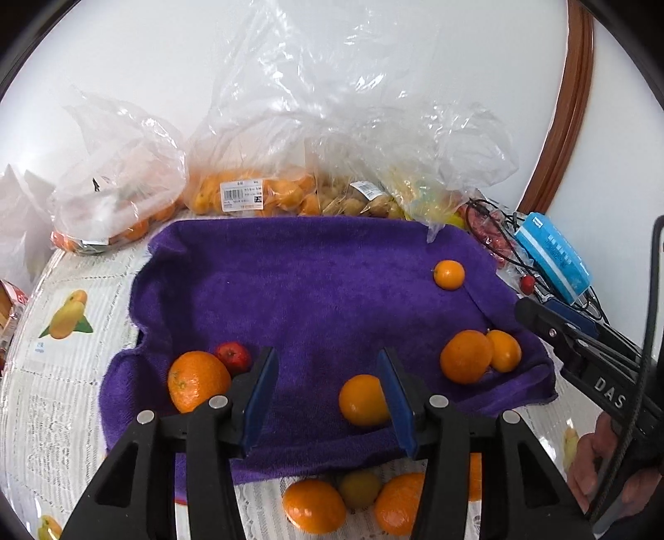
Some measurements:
Guess how far the loose orange near (361, 401) is from the lens.
Answer: 134 mm
Estimate the camera's range to the purple towel near (315, 290).
Answer: 225 mm
Is pixel (413, 175) set back farther from the camera than the small red fruit near (233, 356)? Yes or no?
Answer: yes
Report the point-to-point distance between the loose orange near (361, 401) and the small red fruit near (233, 356).
Answer: 83 mm
I need the actual distance from pixel (339, 236) to the purple towel near (315, 290), not the on-screen one.
Answer: 70 mm
